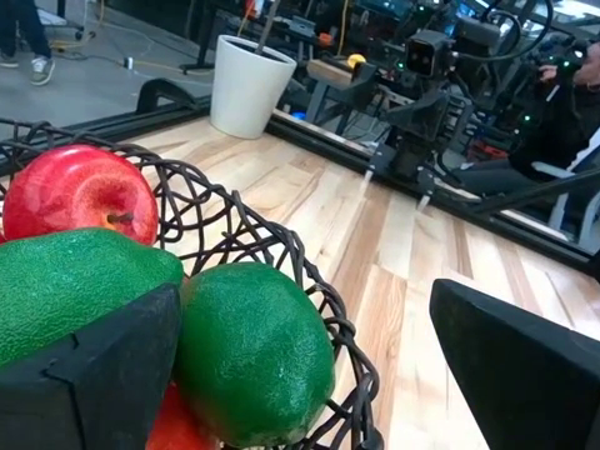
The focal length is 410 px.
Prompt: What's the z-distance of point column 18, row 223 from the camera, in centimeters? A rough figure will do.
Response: 19cm

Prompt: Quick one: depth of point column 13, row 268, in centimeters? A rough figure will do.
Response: 10cm

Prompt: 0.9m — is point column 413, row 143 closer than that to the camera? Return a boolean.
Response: true

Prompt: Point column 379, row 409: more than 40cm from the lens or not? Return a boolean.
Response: false

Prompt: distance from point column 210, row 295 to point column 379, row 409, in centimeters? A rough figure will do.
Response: 21cm

